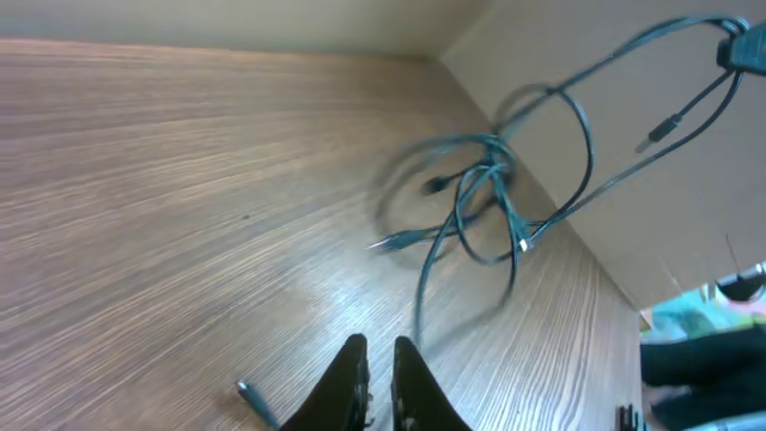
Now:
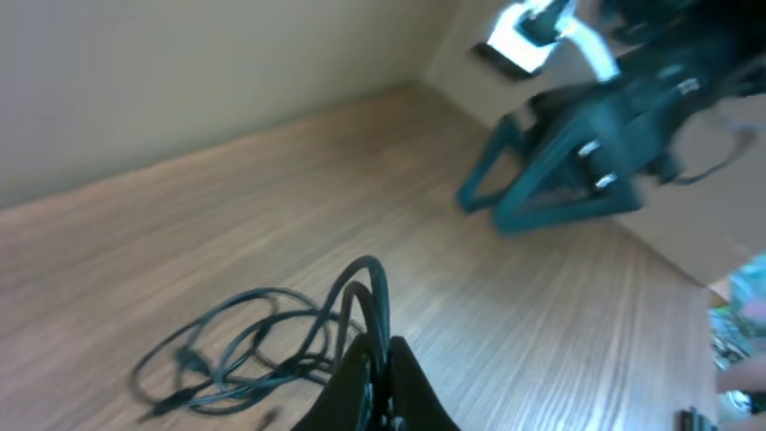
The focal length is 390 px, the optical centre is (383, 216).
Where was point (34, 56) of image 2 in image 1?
out of view
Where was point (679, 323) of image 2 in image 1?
[620, 336]
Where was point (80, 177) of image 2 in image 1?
[113, 34]
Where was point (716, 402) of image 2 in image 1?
[642, 406]
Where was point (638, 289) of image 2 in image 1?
[594, 300]
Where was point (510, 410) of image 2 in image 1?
[504, 379]
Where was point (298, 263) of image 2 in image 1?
[333, 197]
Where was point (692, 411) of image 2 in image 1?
[630, 408]
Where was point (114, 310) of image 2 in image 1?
[150, 191]
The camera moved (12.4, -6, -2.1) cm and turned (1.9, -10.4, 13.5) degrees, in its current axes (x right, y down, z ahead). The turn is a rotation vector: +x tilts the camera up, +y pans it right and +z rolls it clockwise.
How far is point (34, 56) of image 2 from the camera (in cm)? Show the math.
Match in image 1: out of view, so can't triangulate
Estimated depth ≈ 32.8 cm
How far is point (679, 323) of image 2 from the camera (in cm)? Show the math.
Match in image 1: (620, 336)
Lens distortion: small
With the camera's turn undone = (620, 336) rotated by (-1.9, 10.4, -13.5) degrees = (761, 292)
Disparity in x = 761 - 679 = 82 px
Pixels from centre = 761 - 383 = 378 px
Depth = (focal length × move right - pixels from centre × move ahead) / disparity = (390 × 12.4 - 378 × (-2.1)) / 82 = (4836 - (-793.8)) / 82 = 5629.8 / 82 = 68.7 cm
